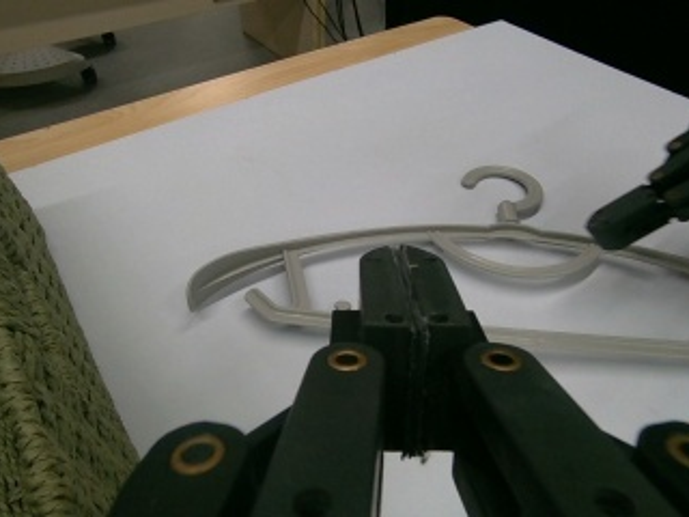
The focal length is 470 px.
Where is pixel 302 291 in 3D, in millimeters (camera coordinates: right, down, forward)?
(-27, 22, 303)

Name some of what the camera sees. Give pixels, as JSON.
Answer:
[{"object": "hanger", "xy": [291, 248]}]

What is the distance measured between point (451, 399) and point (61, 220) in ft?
1.162

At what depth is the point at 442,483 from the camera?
0.737ft

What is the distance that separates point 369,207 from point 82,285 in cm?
20.6

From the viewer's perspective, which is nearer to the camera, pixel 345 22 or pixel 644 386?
pixel 644 386

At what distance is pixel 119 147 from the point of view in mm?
411

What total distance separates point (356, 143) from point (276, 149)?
0.072 m

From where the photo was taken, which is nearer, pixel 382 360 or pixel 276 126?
pixel 382 360

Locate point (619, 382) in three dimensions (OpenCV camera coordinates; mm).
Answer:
(157, 71, 264)

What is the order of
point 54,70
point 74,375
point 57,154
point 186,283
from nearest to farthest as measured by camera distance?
point 74,375
point 186,283
point 57,154
point 54,70

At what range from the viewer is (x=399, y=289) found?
3.67 inches

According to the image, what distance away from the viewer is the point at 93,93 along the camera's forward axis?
1656 millimetres

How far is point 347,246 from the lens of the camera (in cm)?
33.3

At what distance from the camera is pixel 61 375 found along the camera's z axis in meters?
0.167

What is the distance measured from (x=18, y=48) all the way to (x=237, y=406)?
1.361 metres

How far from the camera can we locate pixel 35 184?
374mm

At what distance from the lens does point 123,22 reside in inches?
51.17
